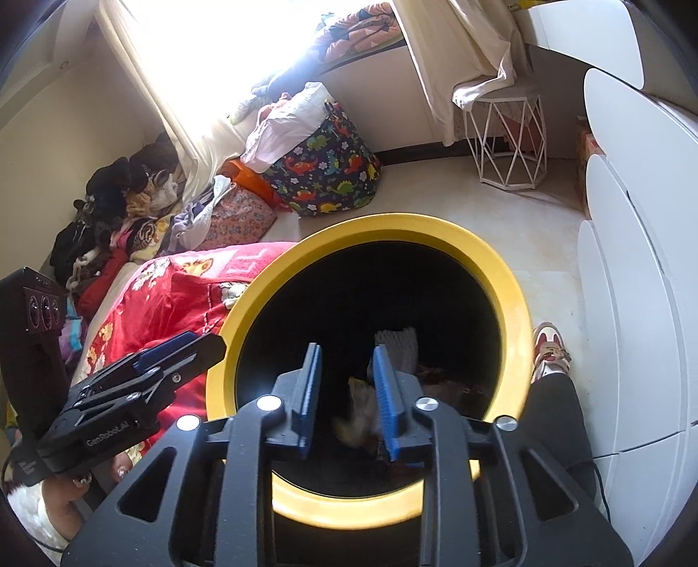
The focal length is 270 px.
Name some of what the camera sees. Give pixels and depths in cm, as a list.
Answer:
- shoe (549, 349): 44.7 cm

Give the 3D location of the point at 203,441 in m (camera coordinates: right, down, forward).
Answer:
(-0.043, 0.047, 0.062)

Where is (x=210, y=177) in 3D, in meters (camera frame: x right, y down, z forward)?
(-0.871, -0.695, 1.456)

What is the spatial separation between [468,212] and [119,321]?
122.7 cm

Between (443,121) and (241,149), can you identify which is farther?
(241,149)

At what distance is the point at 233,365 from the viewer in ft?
0.765

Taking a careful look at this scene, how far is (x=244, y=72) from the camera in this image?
128.6 cm

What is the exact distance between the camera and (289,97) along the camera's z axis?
41.11 inches

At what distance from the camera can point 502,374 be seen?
0.440 ft

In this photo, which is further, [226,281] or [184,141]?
[184,141]

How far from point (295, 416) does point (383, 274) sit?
0.227m

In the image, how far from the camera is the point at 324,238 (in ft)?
0.928

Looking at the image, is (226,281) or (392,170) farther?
(392,170)

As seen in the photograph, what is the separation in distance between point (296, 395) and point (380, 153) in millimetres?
1491

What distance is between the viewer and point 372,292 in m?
0.307

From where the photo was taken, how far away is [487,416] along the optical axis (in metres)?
0.122

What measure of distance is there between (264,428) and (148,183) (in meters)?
1.948

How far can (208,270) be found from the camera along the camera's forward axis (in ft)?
1.385
